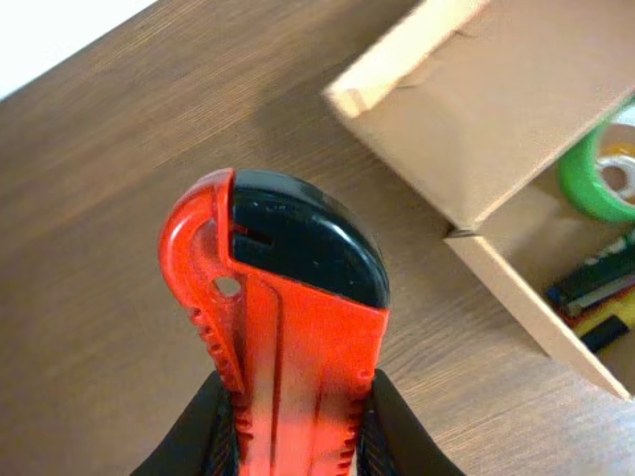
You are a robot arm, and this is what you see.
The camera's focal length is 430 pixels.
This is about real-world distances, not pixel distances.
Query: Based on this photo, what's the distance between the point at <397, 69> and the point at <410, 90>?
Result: 0.02 m.
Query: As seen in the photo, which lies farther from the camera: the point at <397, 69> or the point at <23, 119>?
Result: The point at <23, 119>.
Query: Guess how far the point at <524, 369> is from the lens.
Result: 0.36 m.
